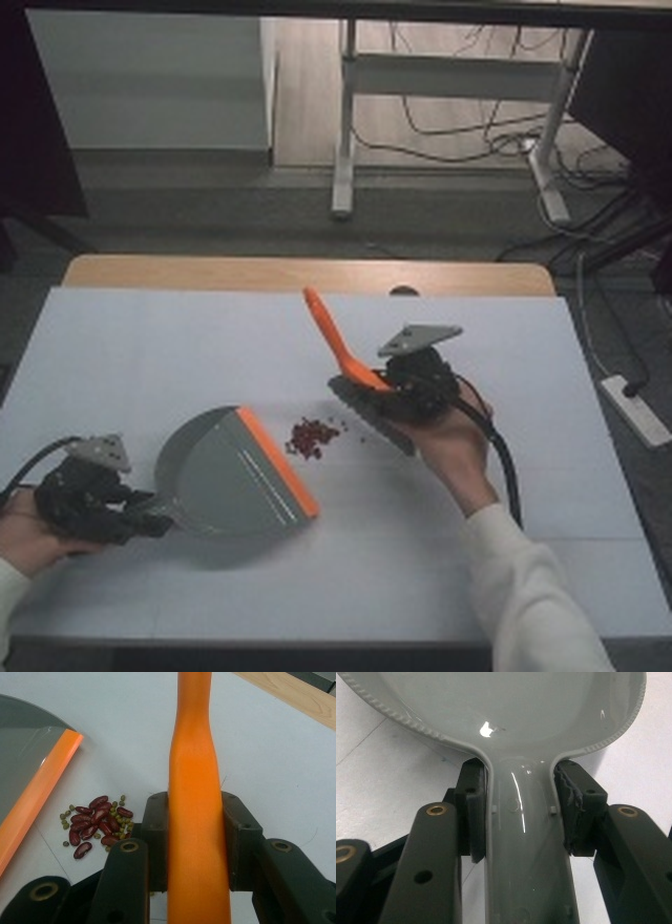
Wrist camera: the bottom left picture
Question: closer one? the brush at pixel [195, 802] / the spot at [335, 820]
Use a full sentence.
Answer: Checking the brush at pixel [195, 802] against the spot at [335, 820], the one with less depth is the brush at pixel [195, 802].

Question: Say whether the spot at [188, 791] sits closer to the lens than the spot at [316, 862] does. Write 1 for yes and 0 for no.
Answer: 1

Question: farther from camera: the spot at [184, 821] or the spot at [98, 794]? Use a full sentence.
Answer: Looking at the spot at [184, 821] and the spot at [98, 794], the one further back is the spot at [98, 794].

Question: Estimate the camera's range to the spot at [50, 815]. Use meters. Use a full sentence.
Answer: Measured from the camera, the spot at [50, 815] is 0.190 metres away.

Question: Looking at this photo, what's the depth of the spot at [288, 808] (meters)? Use a full sentence.
Answer: The image puts the spot at [288, 808] at a depth of 0.199 metres.

